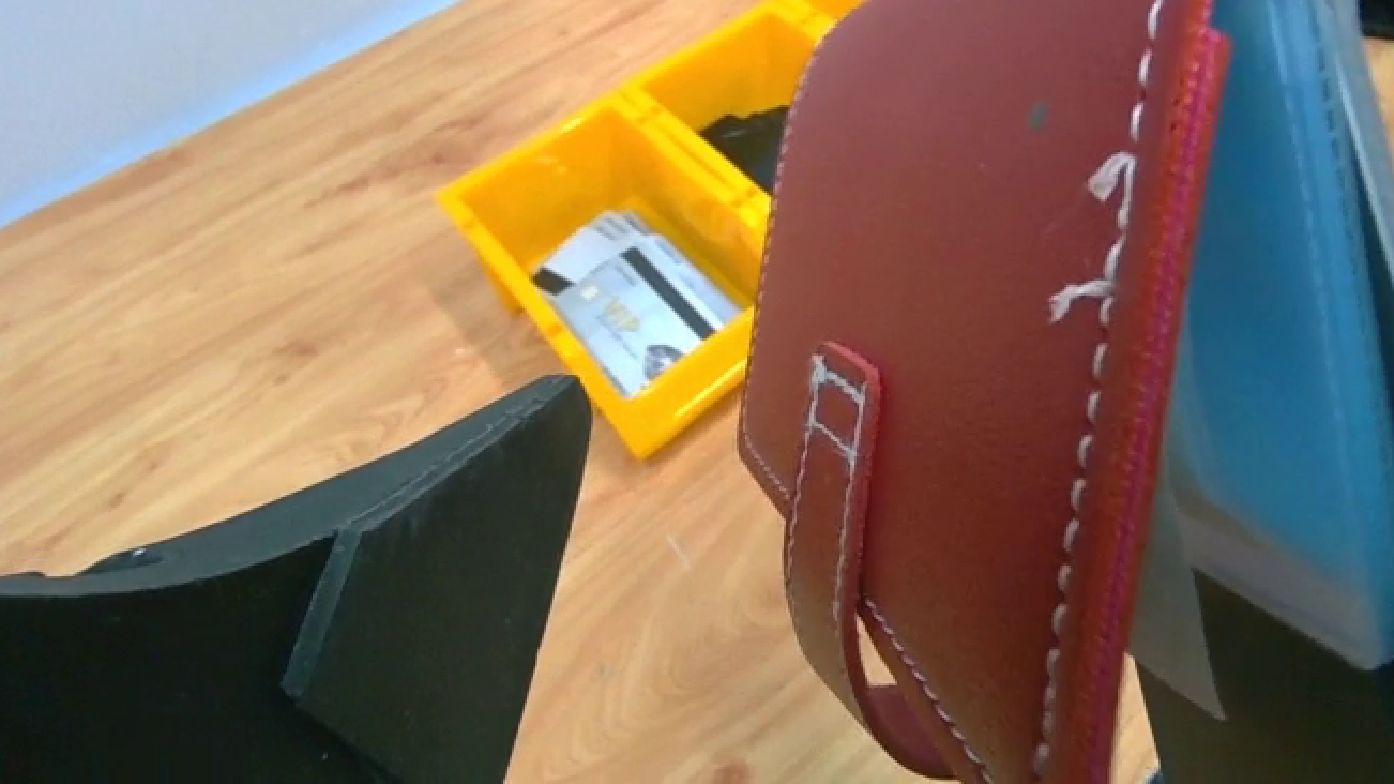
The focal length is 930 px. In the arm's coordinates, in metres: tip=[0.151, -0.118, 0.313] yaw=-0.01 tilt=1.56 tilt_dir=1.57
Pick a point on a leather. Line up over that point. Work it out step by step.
Leather: pixel (1041, 258)
Where the gripper would land: (889, 781)
Error right in the image ~ 0.024 m
Error up in the image ~ -0.035 m, after correcting for the viewing angle (in raw pixels, the point is above the landing spot)
Image right, in the arm's axes = (cos(yaw), sin(yaw)) = (cos(-0.01), sin(-0.01)) = (1.000, -0.010)
Image up, in the arm's axes = (-sin(yaw), cos(yaw)) = (0.010, 1.000)
Move = error right * image right + error up * image up = 0.024 * (1.000, -0.010) + (-0.035) * (0.010, 1.000) = (0.024, -0.035) m
New position = tip + move = (0.151, -0.118) + (0.024, -0.035) = (0.175, -0.153) m
Distance to move = sqrt(0.024**2 + (-0.035)**2) = 0.042 m
Lined up to begin with (within 0.02 m)? 0.042 >= 0.02, so no
